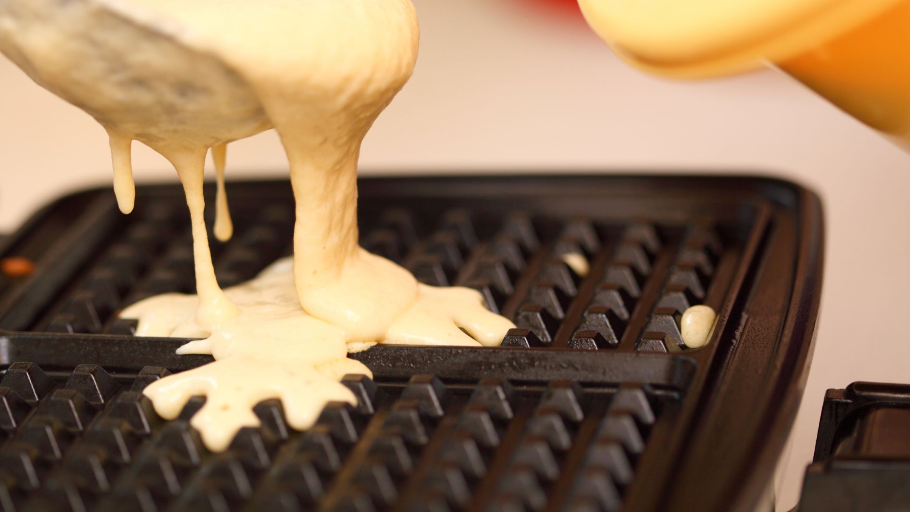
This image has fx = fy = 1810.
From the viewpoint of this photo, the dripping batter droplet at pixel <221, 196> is 15.6 inches away.
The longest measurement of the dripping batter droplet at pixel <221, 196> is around 0.8 inches.
